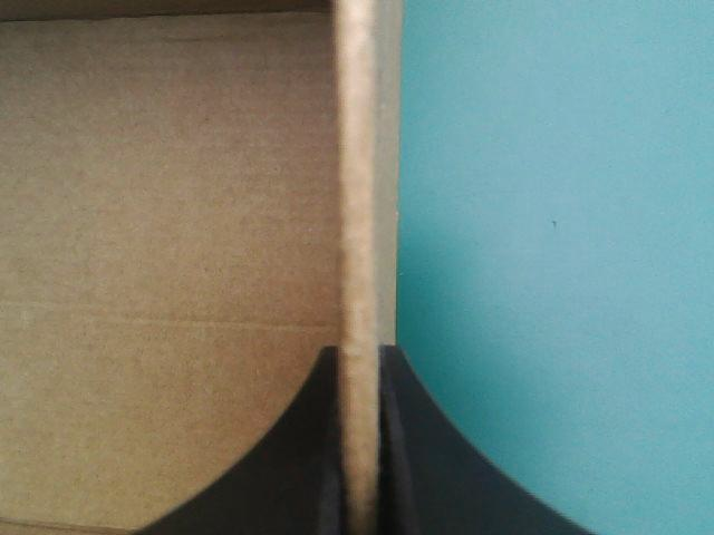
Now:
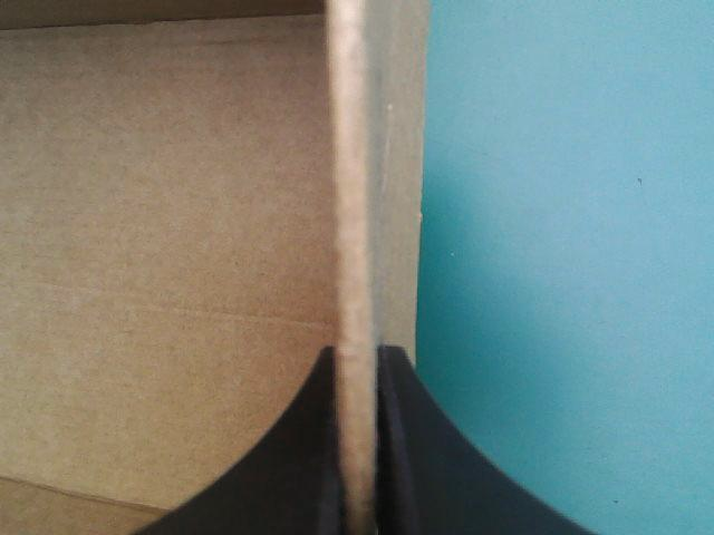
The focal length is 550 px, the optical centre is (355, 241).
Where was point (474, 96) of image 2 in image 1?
[424, 146]
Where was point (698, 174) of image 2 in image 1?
[597, 221]
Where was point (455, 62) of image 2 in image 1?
[411, 118]
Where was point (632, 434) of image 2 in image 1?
[533, 431]
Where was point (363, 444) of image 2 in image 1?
moved
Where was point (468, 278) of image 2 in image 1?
[409, 295]
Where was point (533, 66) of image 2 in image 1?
[473, 125]
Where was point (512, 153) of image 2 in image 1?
[452, 194]
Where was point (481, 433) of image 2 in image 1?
hidden
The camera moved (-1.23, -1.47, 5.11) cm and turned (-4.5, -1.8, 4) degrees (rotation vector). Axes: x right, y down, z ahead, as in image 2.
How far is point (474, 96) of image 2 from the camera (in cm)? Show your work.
Same point in image 1: (424, 146)
Lens distortion: small
Corrected for the turn = (424, 146) rotated by (4.5, 1.8, -4) degrees = (434, 95)
Parallax in x = 434 - 474 = -40 px
Pixels from centre = 434 - 355 = 79 px
Depth = (focal length * move right - pixels from centre * move ahead) / parallax = (550 * (-1.23) - 79 * 5.11) / (-40) = (-676.5 - 403.69) / (-40) = -1080.19 / (-40) = 27.0 cm
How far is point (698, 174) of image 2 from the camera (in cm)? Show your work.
Same point in image 1: (597, 221)
Lens distortion: small
Corrected for the turn = (597, 221) rotated by (4.5, 1.8, -4) degrees = (616, 159)
Parallax in x = 616 - 698 = -82 px
Pixels from centre = 616 - 355 = 261 px
Depth = (focal length * move right - pixels from centre * move ahead) / parallax = (550 * (-1.23) - 261 * 5.11) / (-82) = (-676.5 - 1333.71) / (-82) = -2010.21 / (-82) = 24.5 cm
